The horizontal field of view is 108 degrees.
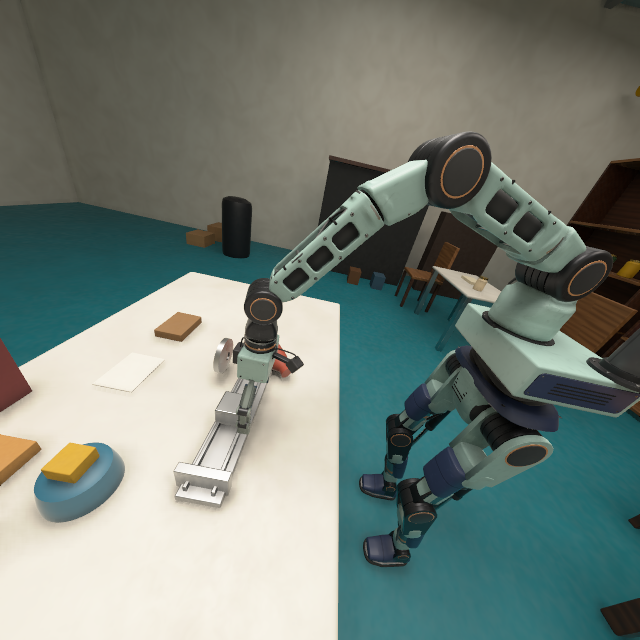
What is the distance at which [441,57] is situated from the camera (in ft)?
10.876

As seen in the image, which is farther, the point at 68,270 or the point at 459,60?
the point at 459,60

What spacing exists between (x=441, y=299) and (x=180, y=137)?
5348mm

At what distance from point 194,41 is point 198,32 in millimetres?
122

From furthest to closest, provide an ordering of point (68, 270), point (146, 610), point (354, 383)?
point (68, 270)
point (354, 383)
point (146, 610)

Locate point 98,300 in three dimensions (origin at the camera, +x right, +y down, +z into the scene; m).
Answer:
(-1.991, -0.175, 2.077)

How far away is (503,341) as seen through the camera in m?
0.501

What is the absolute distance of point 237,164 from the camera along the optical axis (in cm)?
415.4

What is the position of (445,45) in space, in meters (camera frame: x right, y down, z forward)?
(1.768, -3.867, 3.255)

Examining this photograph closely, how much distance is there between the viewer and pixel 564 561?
3.585 feet

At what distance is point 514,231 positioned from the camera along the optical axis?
15.65 inches

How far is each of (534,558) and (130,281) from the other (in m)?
3.658

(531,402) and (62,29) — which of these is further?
(62,29)

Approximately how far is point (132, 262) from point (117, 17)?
3.789 meters

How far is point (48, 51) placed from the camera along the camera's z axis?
3608 millimetres

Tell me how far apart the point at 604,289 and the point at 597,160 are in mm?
2575

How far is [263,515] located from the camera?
0.427 meters

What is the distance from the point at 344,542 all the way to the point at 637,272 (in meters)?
4.075

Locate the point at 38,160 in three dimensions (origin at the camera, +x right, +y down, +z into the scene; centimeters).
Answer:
(-480.0, -272.0, 394.0)

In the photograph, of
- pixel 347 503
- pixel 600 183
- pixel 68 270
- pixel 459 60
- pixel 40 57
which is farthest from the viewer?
pixel 40 57

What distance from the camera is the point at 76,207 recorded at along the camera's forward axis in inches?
170.91

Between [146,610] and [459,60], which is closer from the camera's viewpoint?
[146,610]

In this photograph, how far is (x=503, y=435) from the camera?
21.35 inches
